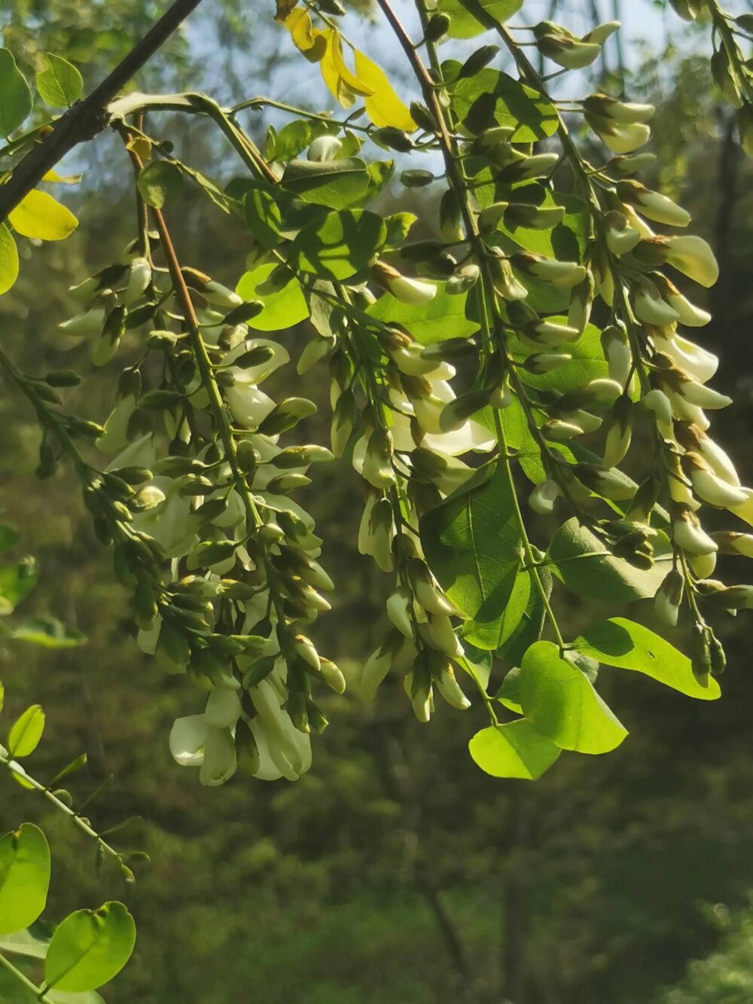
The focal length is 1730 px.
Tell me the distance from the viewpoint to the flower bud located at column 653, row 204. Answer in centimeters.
Maybe 36.5 cm.

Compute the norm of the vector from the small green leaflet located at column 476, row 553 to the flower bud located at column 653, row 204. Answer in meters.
My estimate is 0.083 m.

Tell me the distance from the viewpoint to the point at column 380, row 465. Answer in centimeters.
35.5 cm from the camera.

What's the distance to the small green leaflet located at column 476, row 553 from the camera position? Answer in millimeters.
That's 366 mm.

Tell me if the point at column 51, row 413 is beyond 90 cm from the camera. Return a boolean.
false

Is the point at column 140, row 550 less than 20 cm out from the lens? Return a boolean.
false

